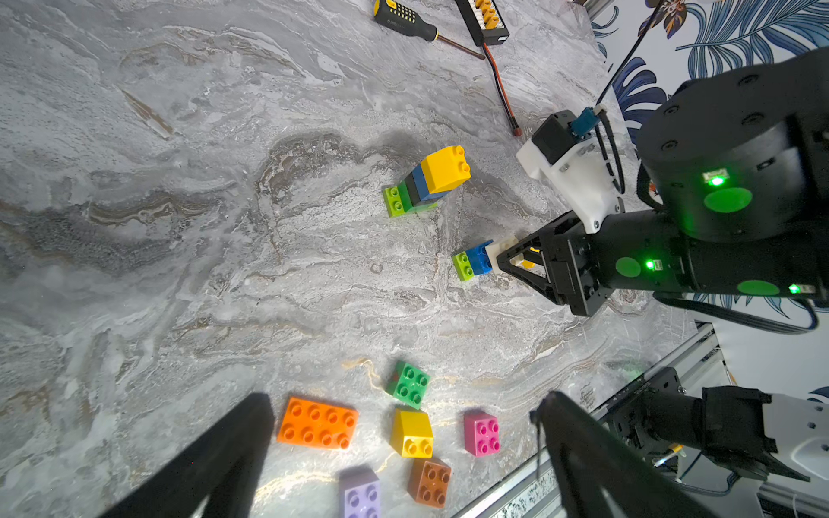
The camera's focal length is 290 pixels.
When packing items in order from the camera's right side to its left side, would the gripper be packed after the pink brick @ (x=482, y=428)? Yes.
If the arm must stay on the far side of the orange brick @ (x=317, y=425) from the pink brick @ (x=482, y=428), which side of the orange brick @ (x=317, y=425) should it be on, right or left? Left.
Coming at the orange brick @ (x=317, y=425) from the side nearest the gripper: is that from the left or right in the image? Right.
